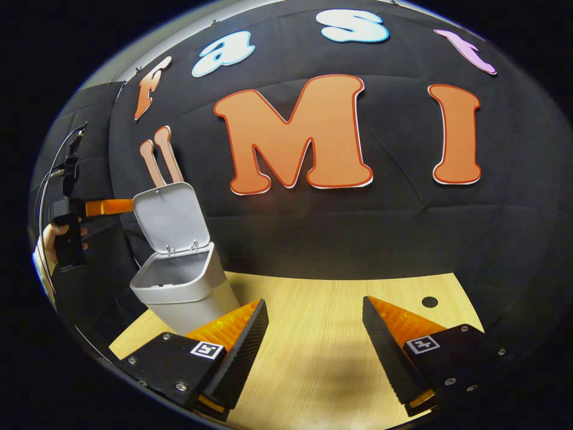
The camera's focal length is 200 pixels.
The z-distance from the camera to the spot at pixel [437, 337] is 2 in.
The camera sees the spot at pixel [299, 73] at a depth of 15 in.
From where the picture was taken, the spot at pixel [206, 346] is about 3 in away.
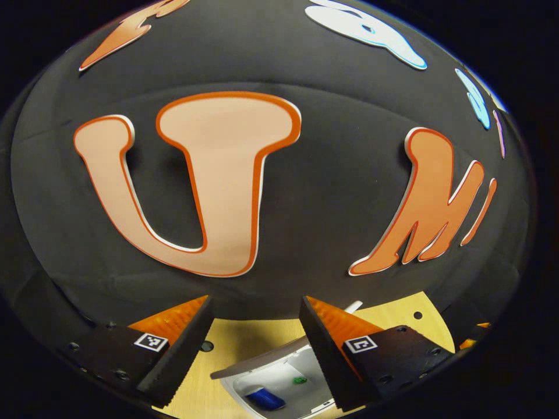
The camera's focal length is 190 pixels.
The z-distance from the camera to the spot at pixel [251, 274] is 11 in.
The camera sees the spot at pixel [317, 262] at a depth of 11 in.
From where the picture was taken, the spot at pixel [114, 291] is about 11 in away.
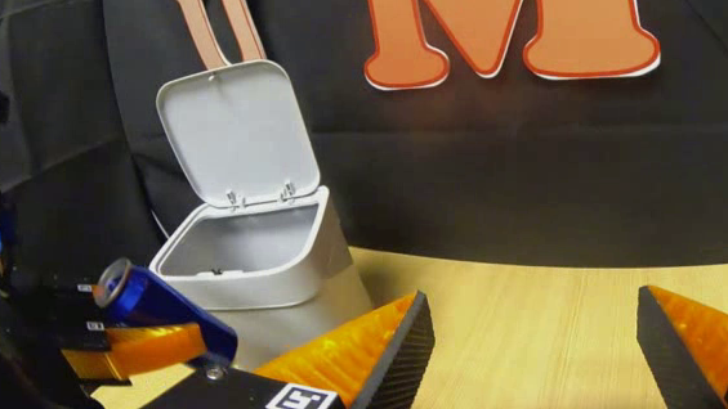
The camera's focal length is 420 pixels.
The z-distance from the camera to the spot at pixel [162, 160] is 42 in.
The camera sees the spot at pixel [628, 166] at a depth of 21 in.
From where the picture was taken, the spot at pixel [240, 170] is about 27 in away.
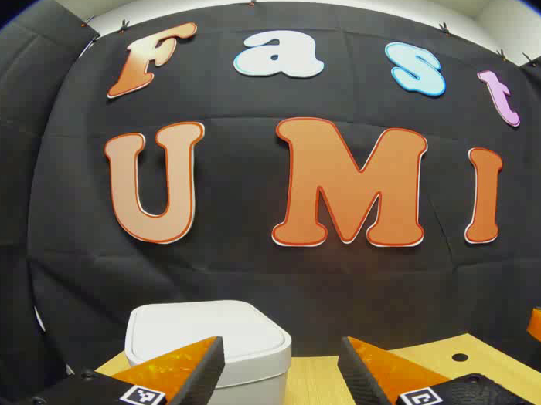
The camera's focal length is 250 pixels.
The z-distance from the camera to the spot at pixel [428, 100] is 22 in.
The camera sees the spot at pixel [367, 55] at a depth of 23 in.
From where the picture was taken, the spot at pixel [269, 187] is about 22 in away.
